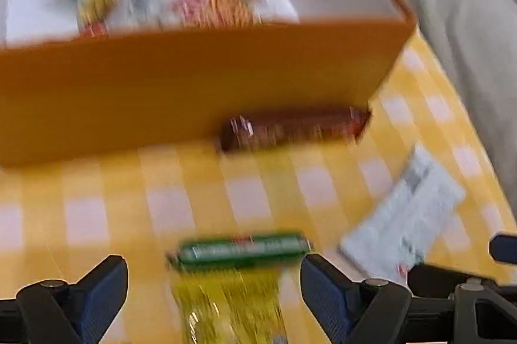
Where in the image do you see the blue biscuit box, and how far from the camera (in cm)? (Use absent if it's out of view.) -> absent
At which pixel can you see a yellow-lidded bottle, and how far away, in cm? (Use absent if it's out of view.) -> absent
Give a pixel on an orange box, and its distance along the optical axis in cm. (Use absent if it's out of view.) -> column 177, row 85, 25.8 centimetres
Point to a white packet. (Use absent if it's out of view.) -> column 402, row 220
